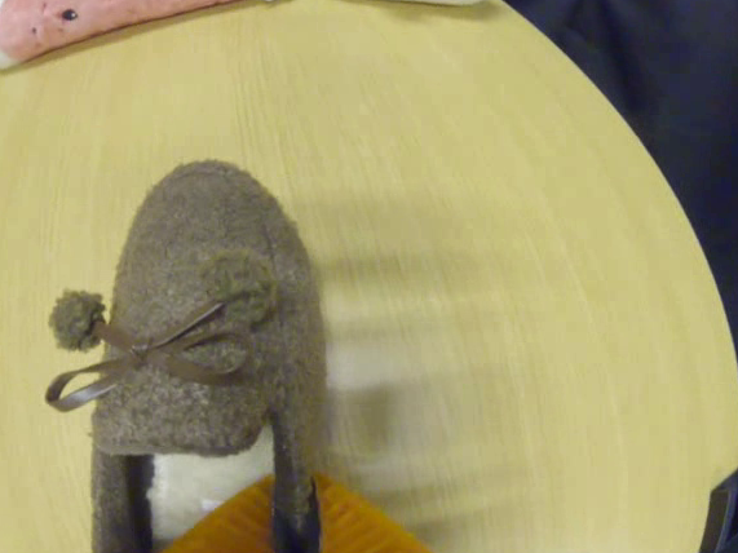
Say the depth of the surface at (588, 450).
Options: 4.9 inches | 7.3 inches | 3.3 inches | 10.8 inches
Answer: 7.3 inches
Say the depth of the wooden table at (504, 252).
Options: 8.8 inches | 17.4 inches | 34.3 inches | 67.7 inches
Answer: 8.8 inches
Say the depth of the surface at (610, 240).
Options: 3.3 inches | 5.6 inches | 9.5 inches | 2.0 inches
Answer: 9.5 inches
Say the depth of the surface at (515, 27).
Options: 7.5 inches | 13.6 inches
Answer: 13.6 inches
